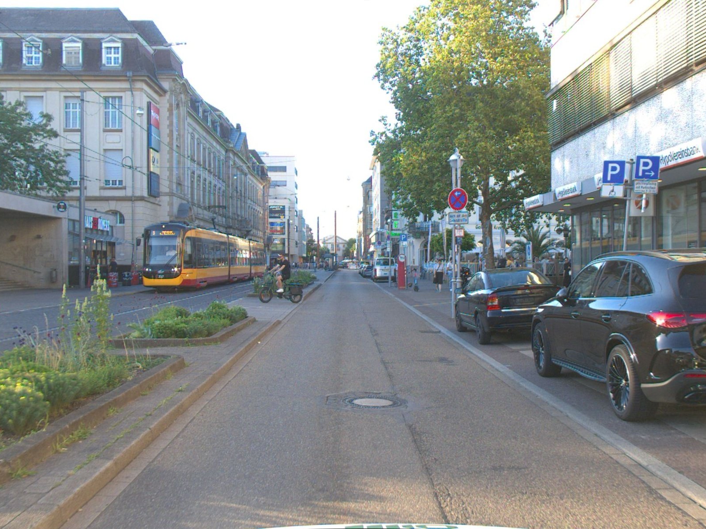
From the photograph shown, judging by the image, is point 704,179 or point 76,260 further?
point 76,260

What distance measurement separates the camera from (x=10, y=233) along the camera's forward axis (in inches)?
1653

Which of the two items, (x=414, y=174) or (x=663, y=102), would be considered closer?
(x=663, y=102)

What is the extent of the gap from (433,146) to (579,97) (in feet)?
56.3

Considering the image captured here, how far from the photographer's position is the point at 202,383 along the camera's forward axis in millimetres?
8605

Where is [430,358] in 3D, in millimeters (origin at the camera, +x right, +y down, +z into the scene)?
(1320, 1522, 12124)

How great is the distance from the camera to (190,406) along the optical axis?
7.65 m

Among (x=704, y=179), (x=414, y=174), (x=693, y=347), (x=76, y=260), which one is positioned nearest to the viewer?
(x=693, y=347)

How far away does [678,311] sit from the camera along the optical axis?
6391 millimetres

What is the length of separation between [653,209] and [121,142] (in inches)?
2131

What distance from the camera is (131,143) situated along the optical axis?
6254 centimetres

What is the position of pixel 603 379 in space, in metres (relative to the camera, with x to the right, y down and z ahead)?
(2.71, 1.19, 7.66)

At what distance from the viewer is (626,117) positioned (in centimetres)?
1752

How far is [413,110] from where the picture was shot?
4283 cm

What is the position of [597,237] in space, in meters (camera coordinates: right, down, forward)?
(7.54, -0.78, 21.85)

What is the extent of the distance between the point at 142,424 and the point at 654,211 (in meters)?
14.1

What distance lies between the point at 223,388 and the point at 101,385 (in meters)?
1.80

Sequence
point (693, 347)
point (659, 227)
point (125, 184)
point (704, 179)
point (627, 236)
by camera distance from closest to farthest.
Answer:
point (693, 347), point (704, 179), point (659, 227), point (627, 236), point (125, 184)

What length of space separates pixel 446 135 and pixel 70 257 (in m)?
23.3

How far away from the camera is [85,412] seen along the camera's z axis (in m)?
6.30

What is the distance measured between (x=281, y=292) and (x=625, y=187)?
16.5m

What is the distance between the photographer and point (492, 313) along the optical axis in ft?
44.0

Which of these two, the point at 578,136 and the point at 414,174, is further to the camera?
the point at 414,174
